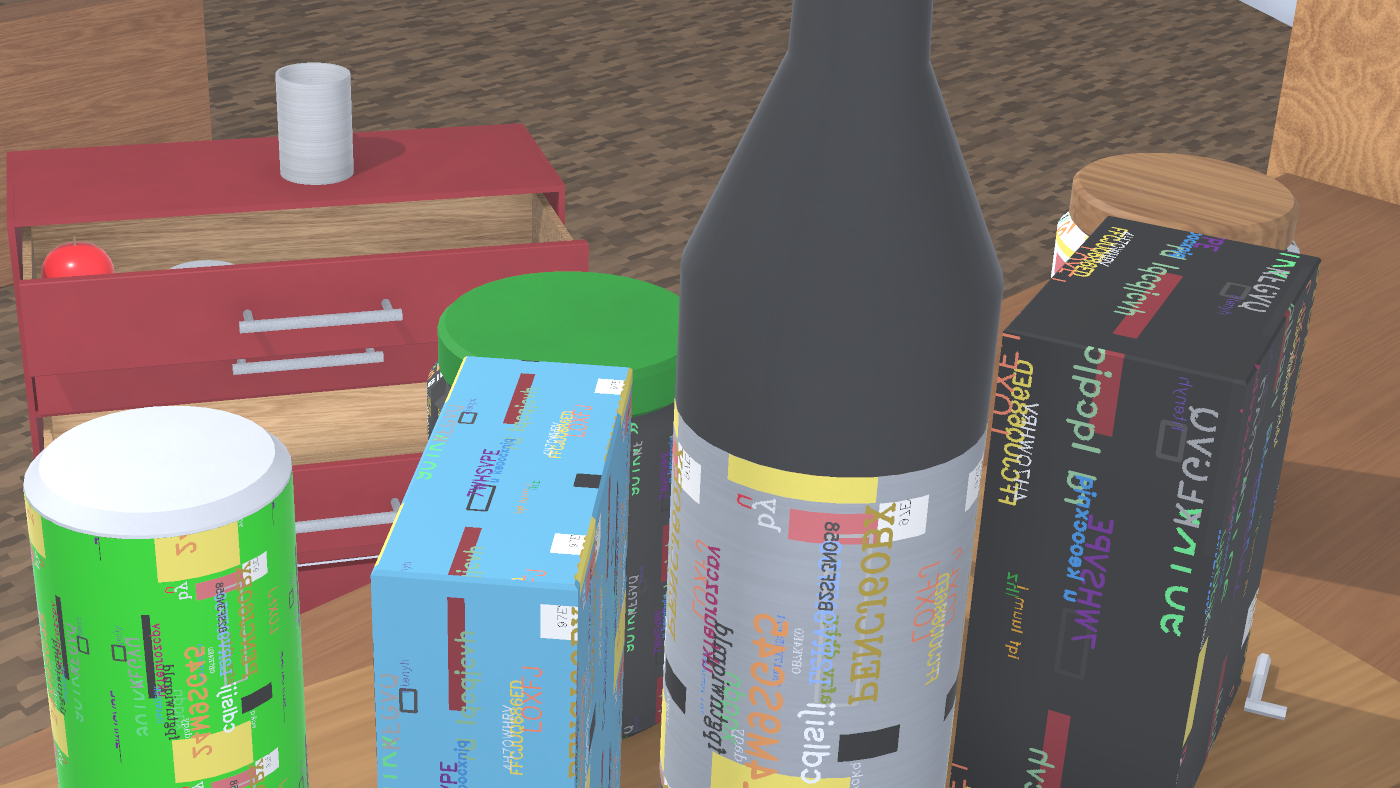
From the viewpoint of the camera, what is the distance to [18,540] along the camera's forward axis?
7.759ft

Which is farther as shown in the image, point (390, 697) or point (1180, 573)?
point (1180, 573)

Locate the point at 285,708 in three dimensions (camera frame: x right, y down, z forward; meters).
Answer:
(-0.109, 0.083, 0.530)

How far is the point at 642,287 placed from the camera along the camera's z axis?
614mm

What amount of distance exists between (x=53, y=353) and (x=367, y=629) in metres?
1.256

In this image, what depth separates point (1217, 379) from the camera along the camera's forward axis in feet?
1.684

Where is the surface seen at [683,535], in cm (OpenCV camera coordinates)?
(-0.4, 3.4, 48.9)

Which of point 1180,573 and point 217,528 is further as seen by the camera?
point 1180,573

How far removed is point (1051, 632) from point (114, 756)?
0.254 meters

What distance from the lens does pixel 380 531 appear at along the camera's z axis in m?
1.976

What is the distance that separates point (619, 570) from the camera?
17.44 inches

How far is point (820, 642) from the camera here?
47.6 cm

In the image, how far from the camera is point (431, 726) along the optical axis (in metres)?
0.372

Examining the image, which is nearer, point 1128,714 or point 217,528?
point 217,528

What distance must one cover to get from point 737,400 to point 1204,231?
0.955 ft

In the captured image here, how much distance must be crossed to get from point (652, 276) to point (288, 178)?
3.909 ft

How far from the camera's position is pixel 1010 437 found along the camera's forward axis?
546 millimetres
